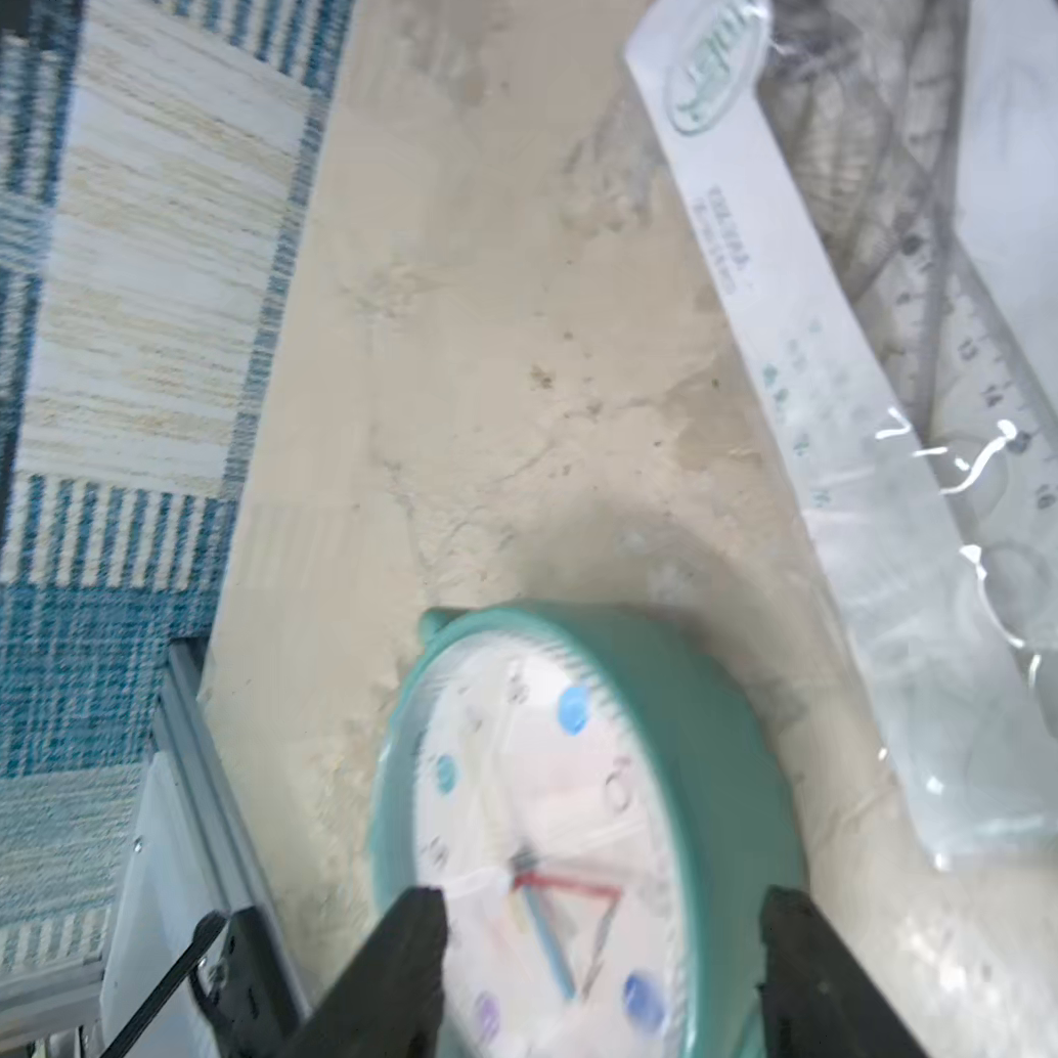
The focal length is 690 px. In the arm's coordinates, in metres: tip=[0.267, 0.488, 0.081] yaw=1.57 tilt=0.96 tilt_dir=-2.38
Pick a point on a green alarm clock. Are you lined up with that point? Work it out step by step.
Green alarm clock: pixel (582, 793)
Going straight down, the gripper lands at: (832, 851)
Gap right in the picture ≈ -0.050 m
Gap up in the picture ≈ 0.008 m
Picture right, in the arm's axes = (cos(yaw), sin(yaw)) = (cos(1.57), sin(1.57)) = (0.001, 1.000)
Picture up, in the arm's axes = (-sin(yaw), cos(yaw)) = (-1.000, 0.001)
Move = gap right × picture right + gap up × picture up = -0.050 × (0.001, 1.000) + 0.008 × (-1.000, 0.001) = (-0.008, -0.050) m
Goal = tip + move = (0.267, 0.488) + (-0.008, -0.050) = (0.259, 0.438) m
Length of the move = √((-0.008)² + (-0.050)²) = 0.051 m
Lined up (within 0.02 m)? 0.051 ≥ 0.02, so no
